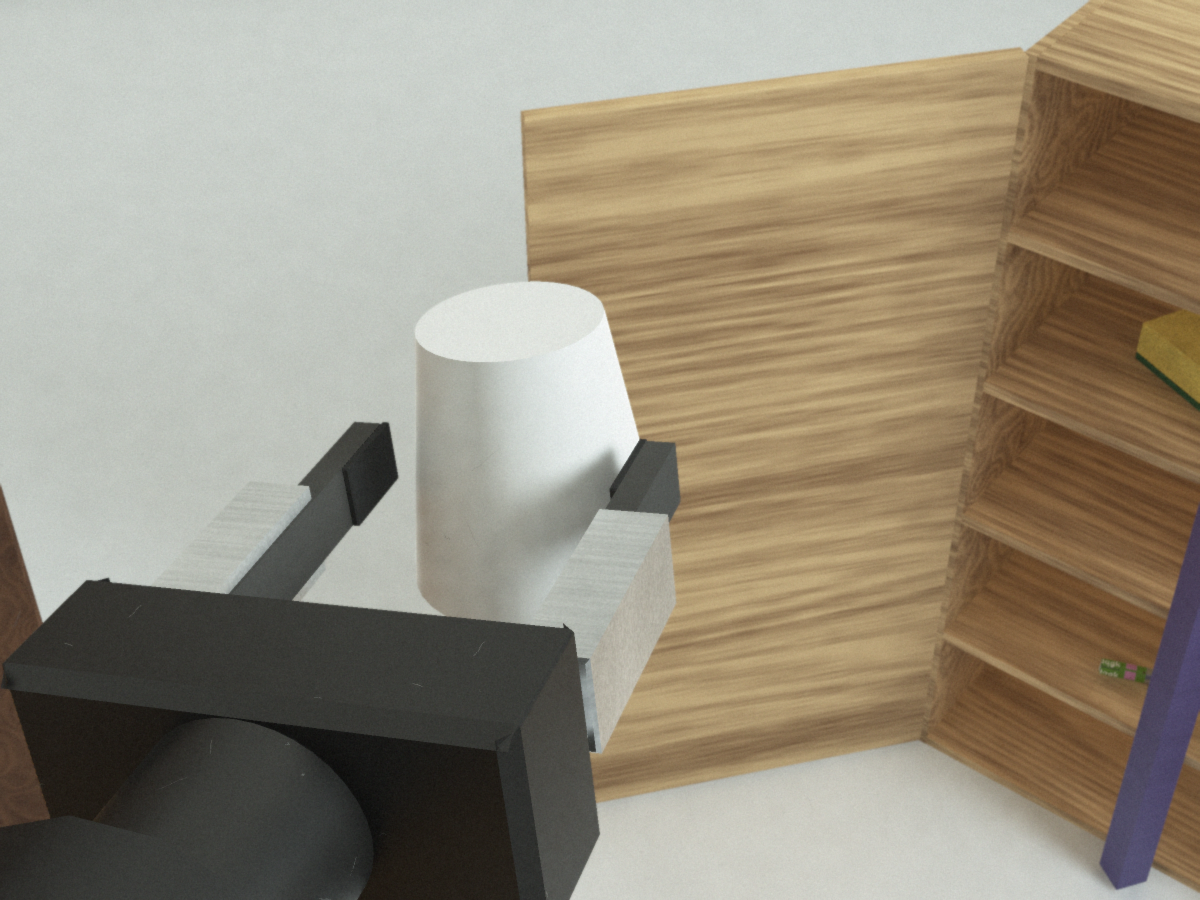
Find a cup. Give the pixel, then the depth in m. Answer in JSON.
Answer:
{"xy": [512, 443], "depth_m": 0.496}

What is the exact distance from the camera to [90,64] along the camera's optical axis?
2.840 m

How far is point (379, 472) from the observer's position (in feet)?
1.727

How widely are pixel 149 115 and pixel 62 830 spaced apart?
2526 millimetres

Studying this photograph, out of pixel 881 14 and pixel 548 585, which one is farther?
pixel 881 14

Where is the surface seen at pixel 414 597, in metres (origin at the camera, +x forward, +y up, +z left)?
(1.920, -0.159, 0.199)

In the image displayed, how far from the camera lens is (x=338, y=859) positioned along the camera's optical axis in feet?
1.204

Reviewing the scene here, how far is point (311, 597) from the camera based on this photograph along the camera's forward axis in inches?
75.65

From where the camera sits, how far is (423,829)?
0.379m

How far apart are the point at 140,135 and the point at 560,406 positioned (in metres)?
2.322

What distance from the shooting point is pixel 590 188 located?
1.261m

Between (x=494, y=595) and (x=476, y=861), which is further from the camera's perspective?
(x=494, y=595)

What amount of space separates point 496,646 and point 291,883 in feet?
0.220

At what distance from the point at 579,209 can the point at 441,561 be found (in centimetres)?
77.7

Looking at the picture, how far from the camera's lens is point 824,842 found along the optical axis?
1.668 meters

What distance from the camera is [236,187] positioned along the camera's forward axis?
2555 mm

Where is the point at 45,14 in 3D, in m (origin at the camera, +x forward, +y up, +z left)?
(2.974, 0.725, 0.923)
